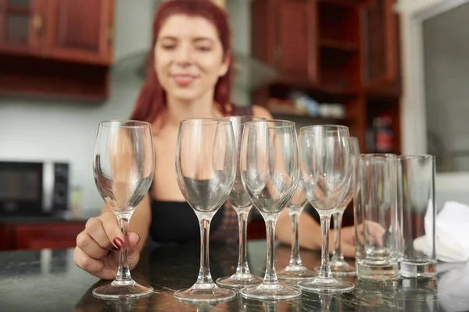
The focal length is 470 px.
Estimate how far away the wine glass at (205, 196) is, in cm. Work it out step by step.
Edges: (206, 118), (204, 301)
Physical size ≈ 21.5 cm
Apparent size = √((206 − 204)² + (301 − 118)²) = 183 px
Distance from the camera = focal length × physical size / apparent size = 470 × 21.5 / 183 = 55.2 cm
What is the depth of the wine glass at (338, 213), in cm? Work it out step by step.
Edges: (350, 137), (344, 275)
Physical size ≈ 23.0 cm
Apparent size = √((350 − 344)² + (275 − 137)²) = 138 px
Distance from the camera = focal length × physical size / apparent size = 470 × 23.0 / 138 = 78.3 cm
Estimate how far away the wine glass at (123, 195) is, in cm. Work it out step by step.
Edges: (124, 120), (123, 297)
Physical size ≈ 22.0 cm
Apparent size = √((124 − 123)² + (297 − 120)²) = 177 px
Distance from the camera = focal length × physical size / apparent size = 470 × 22.0 / 177 = 58.4 cm
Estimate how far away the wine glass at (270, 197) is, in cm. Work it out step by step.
Edges: (270, 119), (270, 300)
Physical size ≈ 21.4 cm
Apparent size = 300 − 119 = 181 px
Distance from the camera = focal length × physical size / apparent size = 470 × 21.4 / 181 = 55.6 cm
